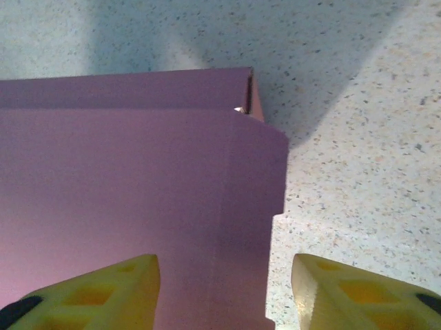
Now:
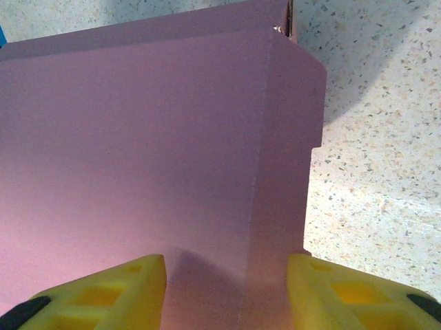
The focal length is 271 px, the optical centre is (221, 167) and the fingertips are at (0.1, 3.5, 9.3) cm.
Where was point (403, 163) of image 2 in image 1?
[349, 204]
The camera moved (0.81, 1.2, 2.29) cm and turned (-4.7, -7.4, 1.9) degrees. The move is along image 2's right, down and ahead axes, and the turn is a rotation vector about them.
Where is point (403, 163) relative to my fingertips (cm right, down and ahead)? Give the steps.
Match in image 1: (349, 204)
Lens distortion: small
With the camera's turn undone = (349, 204) rotated by (4.7, 7.4, -1.9) degrees = (395, 178)
Shift in y = 178 - 163 = 15 px
Pixels from centre = 178 - 167 = 11 px
Depth = (focal length × move down - pixels from centre × move ahead) / shift = (271 × 1.2 - 11 × 2.29) / 15 = (325.2 - 25.19) / 15 = 300.01 / 15 = 20.0 cm
Right of the camera ≈ 13.6 cm
Down from the camera ≈ -0.3 cm
From the fingertips = (right, down, depth) - fingertips = (13.6, -0.3, 20.0) - (0.1, 3.5, 9.3) = (13.5, -3.8, 10.7) cm
Between the fingers? no
